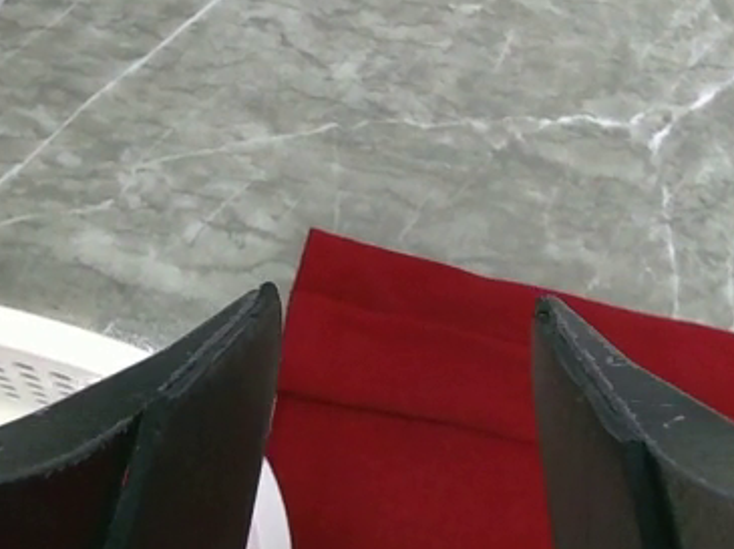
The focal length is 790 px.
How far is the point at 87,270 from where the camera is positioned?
0.340 meters

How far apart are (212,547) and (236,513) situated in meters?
0.013

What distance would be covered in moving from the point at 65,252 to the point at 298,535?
152 mm

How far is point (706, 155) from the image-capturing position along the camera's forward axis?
1.337ft

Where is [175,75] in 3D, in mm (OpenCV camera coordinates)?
(-88, -92, 365)

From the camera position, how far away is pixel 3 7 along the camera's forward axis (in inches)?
14.12

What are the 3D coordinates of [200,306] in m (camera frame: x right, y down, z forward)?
(-0.070, 0.013, 0.344)

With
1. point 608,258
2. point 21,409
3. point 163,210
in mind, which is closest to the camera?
point 21,409

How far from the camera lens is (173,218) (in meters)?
0.351

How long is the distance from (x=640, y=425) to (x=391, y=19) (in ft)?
1.117

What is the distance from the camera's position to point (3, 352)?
254 millimetres

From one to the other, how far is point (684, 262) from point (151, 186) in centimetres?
26.1

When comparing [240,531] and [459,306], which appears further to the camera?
[459,306]

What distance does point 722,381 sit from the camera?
37.3 centimetres

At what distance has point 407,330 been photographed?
0.350 m

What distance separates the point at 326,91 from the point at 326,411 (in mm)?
150

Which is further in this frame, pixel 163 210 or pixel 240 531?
pixel 163 210

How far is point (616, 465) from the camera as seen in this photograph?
0.081 m

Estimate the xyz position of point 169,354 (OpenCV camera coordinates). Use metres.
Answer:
(-0.027, 0.011, 0.113)

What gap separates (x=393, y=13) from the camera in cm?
39.3

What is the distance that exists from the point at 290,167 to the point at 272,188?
0.51 inches

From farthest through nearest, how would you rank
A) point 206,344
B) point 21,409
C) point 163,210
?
point 163,210 → point 21,409 → point 206,344

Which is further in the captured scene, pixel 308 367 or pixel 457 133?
pixel 457 133
